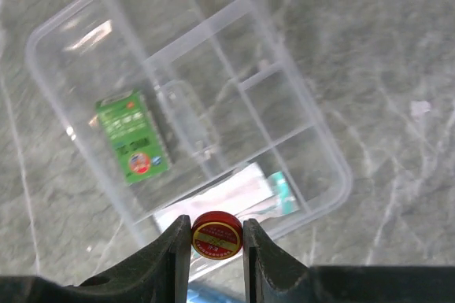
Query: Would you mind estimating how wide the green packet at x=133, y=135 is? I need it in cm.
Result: 3.4 cm.
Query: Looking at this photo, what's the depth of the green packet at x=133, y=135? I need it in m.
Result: 0.215 m.
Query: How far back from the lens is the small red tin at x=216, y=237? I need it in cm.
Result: 14.2 cm.
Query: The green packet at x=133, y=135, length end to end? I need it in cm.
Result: 6.2 cm.
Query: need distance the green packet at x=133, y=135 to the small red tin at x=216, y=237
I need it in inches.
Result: 4.4 in.
